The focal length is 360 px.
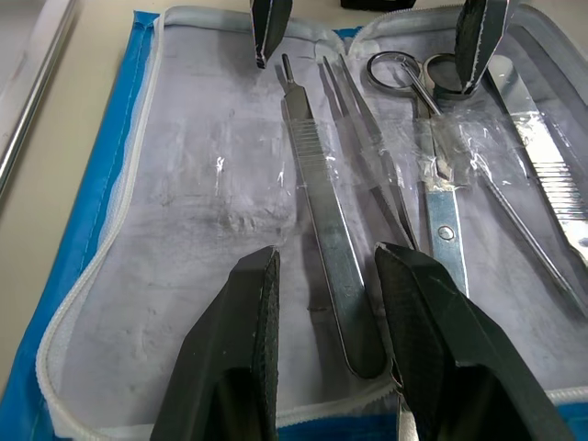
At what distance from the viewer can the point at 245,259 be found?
7.9 cm

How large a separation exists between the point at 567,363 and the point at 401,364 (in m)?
0.05

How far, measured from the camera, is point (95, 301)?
0.09m

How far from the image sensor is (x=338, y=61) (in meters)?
0.15

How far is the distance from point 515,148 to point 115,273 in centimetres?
13.0

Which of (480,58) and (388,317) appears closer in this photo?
(388,317)

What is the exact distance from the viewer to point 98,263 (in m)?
0.10

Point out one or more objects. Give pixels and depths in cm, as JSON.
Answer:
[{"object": "flat handle", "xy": [322, 210], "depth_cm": 10.8}]

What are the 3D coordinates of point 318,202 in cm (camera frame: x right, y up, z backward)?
(0.7, 0.5, -11.0)

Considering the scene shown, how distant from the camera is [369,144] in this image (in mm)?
122

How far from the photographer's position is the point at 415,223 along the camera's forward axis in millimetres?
107

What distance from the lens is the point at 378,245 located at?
9.5cm

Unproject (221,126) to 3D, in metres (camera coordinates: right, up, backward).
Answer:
(-0.025, 0.032, -0.125)

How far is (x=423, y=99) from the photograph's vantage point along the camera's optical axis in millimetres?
134

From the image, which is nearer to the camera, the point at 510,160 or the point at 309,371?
the point at 309,371

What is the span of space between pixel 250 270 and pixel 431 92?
0.10 m

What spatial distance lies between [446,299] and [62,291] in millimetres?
89
